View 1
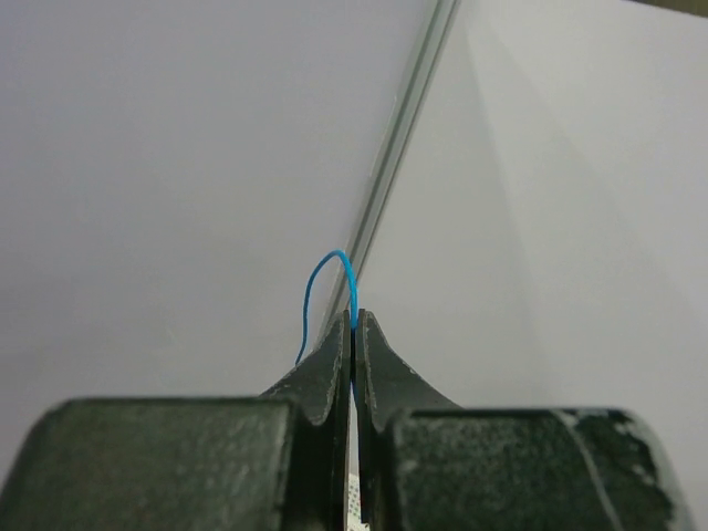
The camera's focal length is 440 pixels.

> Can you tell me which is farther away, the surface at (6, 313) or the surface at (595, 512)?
surface at (6, 313)
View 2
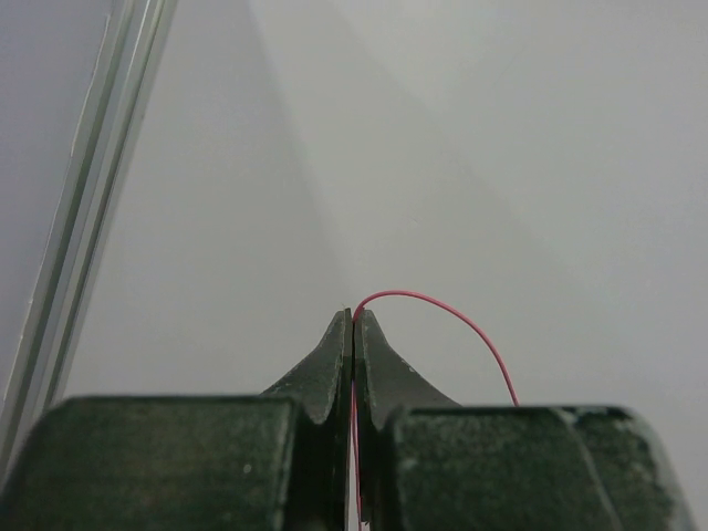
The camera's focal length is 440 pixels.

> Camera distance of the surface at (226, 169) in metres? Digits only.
0.375
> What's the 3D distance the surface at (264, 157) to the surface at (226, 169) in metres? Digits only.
0.036
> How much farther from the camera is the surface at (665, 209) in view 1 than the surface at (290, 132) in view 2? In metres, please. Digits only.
0.153
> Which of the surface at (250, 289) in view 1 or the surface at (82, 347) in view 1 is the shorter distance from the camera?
surface at (82, 347) in view 1
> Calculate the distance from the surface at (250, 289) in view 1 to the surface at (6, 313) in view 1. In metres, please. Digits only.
0.259
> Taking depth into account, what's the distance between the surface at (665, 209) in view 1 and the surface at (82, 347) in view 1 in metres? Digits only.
0.669
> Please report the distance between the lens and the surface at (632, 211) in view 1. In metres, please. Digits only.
0.537
